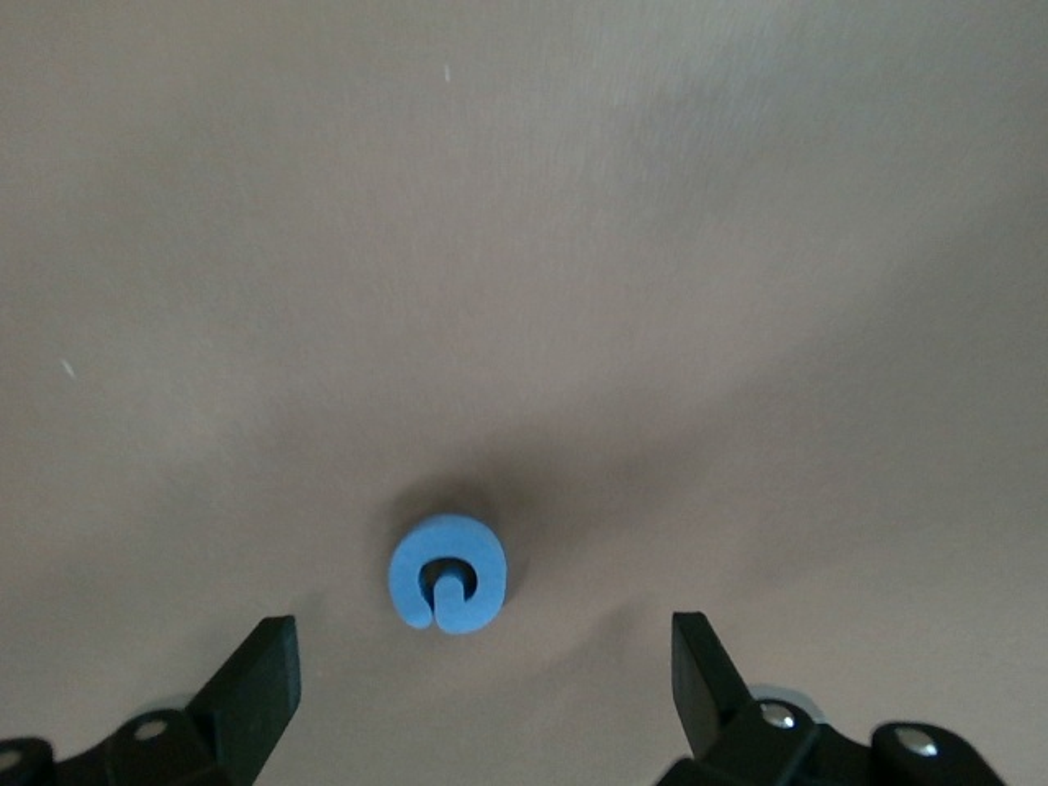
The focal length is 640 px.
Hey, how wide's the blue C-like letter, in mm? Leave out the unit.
31
